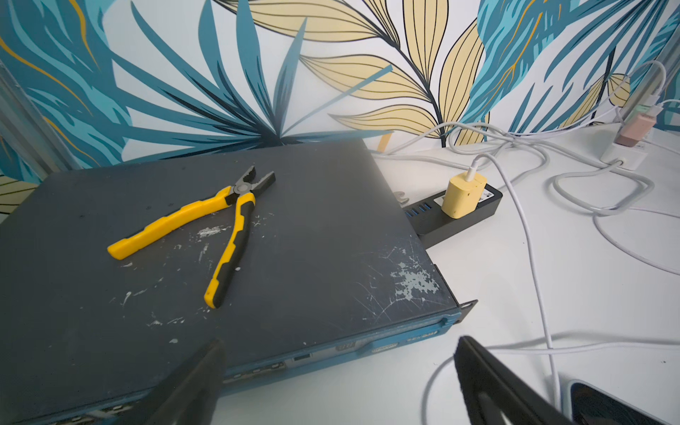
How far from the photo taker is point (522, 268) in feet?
0.918

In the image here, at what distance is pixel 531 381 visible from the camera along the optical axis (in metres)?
0.199

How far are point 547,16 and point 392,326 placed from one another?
58.3 centimetres

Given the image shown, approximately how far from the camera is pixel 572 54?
0.487 meters

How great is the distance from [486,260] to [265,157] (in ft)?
1.057

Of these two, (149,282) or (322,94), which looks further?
(322,94)

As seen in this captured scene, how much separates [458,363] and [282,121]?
40.1 cm

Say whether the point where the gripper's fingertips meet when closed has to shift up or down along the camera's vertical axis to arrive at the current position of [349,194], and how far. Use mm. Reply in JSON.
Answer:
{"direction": "up", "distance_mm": 70}

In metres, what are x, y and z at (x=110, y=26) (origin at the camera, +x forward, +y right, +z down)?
(0.292, -0.282, -0.213)

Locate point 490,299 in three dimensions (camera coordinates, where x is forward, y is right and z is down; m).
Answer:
(0.253, 0.161, 0.088)

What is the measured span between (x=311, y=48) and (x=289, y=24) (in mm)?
40

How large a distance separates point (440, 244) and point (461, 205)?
5.4 cm

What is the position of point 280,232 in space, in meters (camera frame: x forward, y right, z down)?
(0.255, -0.063, 0.022)

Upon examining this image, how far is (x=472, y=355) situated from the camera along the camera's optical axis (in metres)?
0.083

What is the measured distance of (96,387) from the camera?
162mm

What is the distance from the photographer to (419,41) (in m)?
0.394

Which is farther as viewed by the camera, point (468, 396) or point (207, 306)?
point (207, 306)

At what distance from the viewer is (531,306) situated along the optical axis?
0.247 meters

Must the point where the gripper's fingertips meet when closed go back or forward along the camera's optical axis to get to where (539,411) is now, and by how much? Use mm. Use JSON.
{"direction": "back", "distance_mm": 36}

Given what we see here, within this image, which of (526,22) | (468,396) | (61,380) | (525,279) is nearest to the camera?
(468,396)

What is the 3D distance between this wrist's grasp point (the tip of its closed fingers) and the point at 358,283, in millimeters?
121

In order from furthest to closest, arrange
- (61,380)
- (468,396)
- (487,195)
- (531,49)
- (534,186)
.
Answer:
1. (531,49)
2. (534,186)
3. (487,195)
4. (61,380)
5. (468,396)

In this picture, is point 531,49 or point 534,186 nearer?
point 534,186

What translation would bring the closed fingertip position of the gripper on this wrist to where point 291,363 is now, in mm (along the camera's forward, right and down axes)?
(96, -39, 64)

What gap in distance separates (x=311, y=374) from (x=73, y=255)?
258 millimetres

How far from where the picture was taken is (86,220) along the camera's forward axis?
26.6cm

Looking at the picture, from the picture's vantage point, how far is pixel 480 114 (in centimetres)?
51.0
